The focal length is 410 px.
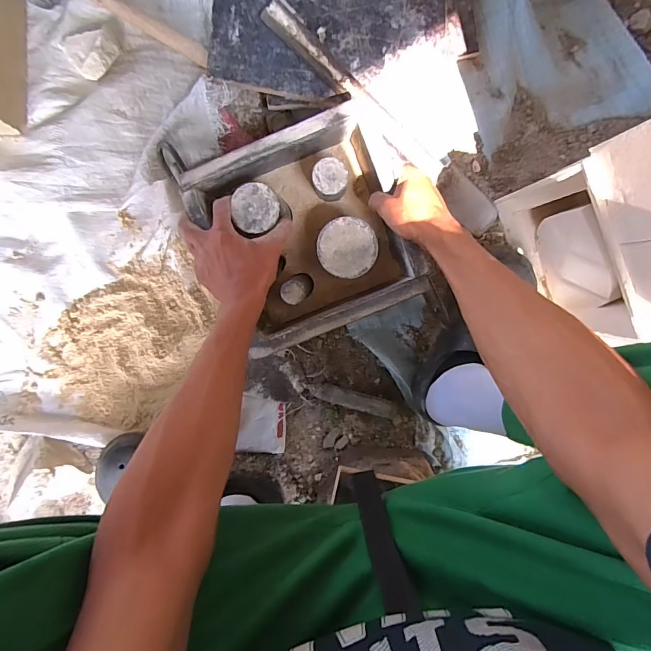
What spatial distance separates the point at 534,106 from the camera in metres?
0.594

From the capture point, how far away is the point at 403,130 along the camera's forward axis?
55.1 centimetres

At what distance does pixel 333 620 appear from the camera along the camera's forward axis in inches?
12.99

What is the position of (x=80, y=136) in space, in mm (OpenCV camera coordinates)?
(-339, -262, 555)

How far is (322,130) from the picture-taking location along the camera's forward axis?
1.515 ft

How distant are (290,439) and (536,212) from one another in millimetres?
491

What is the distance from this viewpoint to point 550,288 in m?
0.578

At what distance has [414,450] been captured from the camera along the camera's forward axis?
2.137 ft

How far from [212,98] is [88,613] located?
1.786 ft

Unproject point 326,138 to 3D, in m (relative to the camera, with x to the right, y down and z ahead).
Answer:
(0.001, -0.234, 0.503)

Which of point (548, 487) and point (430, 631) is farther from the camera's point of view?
point (548, 487)

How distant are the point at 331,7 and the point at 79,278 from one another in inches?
19.80

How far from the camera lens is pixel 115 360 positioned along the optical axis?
0.607 meters

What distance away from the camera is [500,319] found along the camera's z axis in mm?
343

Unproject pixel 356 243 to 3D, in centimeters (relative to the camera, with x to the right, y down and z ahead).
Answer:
(3.7, -9.9, 48.8)

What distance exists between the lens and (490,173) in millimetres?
597

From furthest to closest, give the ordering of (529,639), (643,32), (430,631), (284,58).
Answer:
1. (643,32)
2. (284,58)
3. (430,631)
4. (529,639)

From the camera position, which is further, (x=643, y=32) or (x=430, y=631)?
(x=643, y=32)

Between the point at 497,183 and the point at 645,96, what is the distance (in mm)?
245

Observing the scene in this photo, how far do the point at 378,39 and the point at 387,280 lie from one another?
318 mm

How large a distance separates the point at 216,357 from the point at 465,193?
0.429 meters

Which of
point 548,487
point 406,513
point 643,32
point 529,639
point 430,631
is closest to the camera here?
point 529,639

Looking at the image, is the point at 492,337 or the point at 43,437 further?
the point at 43,437
